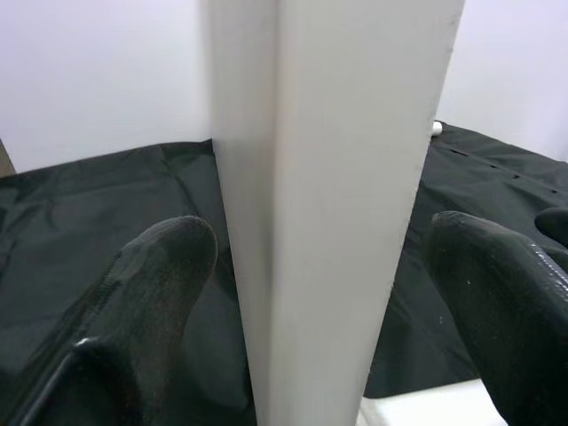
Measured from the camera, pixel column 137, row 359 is 5.9 centimeters away.
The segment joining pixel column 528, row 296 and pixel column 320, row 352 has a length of 8.3 centimeters.
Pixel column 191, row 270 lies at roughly 8.4 centimeters from the camera.
